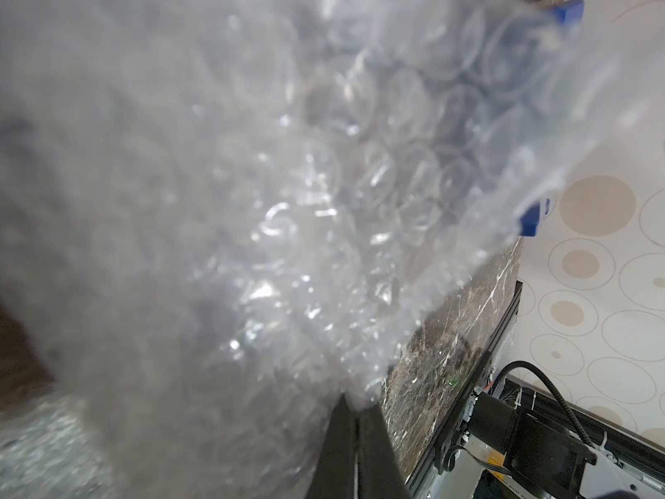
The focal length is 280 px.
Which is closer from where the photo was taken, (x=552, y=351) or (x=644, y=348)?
(x=644, y=348)

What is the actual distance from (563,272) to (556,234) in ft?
0.264

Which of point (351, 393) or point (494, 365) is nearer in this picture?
point (351, 393)

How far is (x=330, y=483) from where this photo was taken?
0.060m

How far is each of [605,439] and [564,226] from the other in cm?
45.4

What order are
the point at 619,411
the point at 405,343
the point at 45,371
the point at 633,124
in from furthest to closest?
1. the point at 619,411
2. the point at 633,124
3. the point at 405,343
4. the point at 45,371

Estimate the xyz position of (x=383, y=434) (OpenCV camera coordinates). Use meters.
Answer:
(0.014, 0.046, 0.073)

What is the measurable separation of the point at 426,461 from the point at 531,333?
18.21 inches

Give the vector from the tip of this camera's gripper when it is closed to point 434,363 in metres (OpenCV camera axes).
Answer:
(0.107, 0.069, 0.209)

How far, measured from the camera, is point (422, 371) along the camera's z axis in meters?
0.282

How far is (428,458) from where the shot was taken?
360mm

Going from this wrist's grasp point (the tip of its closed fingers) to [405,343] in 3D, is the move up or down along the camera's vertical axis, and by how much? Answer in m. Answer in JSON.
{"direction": "down", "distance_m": 0.026}

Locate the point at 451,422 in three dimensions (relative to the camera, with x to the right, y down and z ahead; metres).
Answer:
(0.169, 0.228, 0.381)

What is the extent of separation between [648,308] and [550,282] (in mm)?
152

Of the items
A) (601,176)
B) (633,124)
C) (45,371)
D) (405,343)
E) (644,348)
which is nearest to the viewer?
(45,371)

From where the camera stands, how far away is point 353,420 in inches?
3.11

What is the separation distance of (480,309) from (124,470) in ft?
1.352

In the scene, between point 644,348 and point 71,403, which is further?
point 644,348

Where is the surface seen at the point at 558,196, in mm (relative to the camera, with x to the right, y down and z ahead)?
(435, -96, 501)

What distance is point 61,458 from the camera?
90 mm

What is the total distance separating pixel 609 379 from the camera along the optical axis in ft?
1.821

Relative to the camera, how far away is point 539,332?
0.623 metres

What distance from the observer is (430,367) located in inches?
11.77

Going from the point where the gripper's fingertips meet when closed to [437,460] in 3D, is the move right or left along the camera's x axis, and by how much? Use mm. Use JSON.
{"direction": "right", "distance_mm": 139}

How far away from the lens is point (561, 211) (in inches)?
19.99

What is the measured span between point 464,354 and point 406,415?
0.496 ft

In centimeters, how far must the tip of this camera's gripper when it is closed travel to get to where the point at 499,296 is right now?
46.9
